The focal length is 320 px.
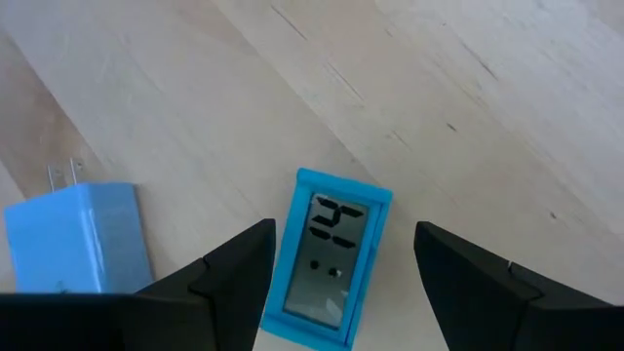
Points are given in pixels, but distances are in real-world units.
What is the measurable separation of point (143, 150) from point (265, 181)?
6.3cm

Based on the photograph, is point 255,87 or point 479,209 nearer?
point 479,209

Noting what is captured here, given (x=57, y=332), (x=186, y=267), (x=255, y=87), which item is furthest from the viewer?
(x=255, y=87)

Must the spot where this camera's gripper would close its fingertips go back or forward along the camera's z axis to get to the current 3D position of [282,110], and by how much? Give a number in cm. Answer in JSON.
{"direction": "forward", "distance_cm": 2.4}

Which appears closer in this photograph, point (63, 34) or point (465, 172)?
point (465, 172)

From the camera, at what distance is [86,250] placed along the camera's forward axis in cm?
12.2

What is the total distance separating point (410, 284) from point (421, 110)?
0.217 ft

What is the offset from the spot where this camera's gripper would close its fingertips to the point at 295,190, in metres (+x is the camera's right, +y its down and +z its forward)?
(-0.017, -0.015, 0.008)

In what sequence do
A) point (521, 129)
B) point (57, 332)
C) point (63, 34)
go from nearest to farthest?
point (57, 332) → point (521, 129) → point (63, 34)

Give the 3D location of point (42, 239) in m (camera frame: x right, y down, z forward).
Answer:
(-0.110, 0.025, 0.127)

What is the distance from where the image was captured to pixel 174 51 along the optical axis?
14.6 cm

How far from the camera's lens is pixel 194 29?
0.144 m

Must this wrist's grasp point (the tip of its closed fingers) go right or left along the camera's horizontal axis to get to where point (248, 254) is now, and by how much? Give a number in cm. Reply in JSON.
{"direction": "left", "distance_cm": 2.7}

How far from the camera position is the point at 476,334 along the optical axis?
2.83 inches

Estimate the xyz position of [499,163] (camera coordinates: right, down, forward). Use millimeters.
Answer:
(67, -6, 114)

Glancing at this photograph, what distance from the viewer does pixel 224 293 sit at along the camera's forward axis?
2.52 inches

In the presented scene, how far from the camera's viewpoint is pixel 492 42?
0.378 feet

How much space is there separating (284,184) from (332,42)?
2.43 inches

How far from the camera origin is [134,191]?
0.148m

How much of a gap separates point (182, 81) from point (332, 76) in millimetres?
70

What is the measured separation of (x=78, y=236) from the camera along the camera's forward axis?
123mm

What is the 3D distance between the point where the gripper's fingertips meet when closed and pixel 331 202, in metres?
0.013

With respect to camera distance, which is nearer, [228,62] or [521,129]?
[521,129]

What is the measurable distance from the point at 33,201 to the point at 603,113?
217 mm

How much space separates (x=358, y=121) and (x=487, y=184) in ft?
0.175

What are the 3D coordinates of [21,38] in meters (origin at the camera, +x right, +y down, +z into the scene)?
(-0.156, -0.075, 0.167)

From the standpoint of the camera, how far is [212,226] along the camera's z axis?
139mm
